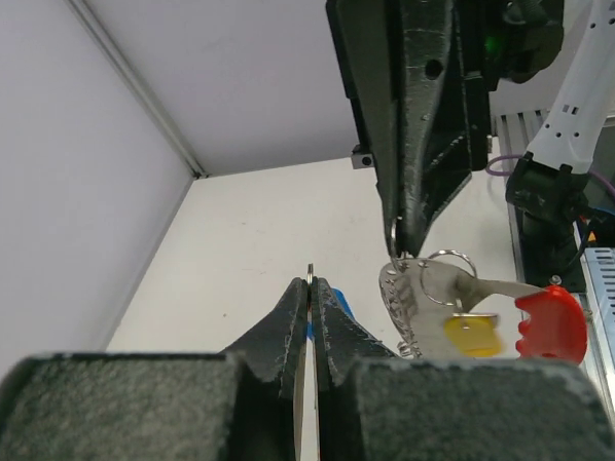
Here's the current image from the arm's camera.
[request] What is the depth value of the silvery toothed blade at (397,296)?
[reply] 17.4 cm
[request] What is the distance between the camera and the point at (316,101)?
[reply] 82.9 cm
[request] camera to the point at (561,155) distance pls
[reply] 47.2 cm
